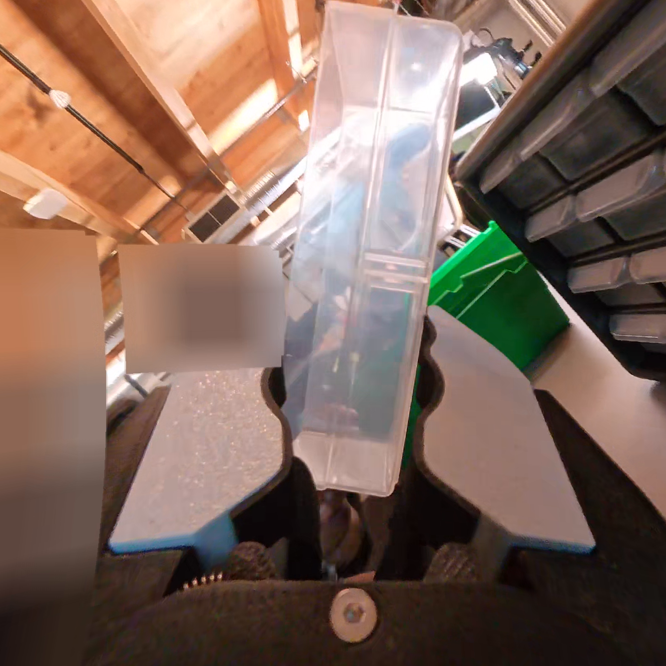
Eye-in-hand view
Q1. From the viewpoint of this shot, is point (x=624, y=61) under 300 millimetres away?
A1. yes

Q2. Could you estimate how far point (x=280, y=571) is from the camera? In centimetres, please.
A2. 16.9 centimetres

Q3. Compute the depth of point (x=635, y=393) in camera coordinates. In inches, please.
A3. 11.5 inches

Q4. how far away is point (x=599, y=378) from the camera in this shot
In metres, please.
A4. 0.340 metres

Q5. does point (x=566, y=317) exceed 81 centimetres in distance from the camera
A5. no

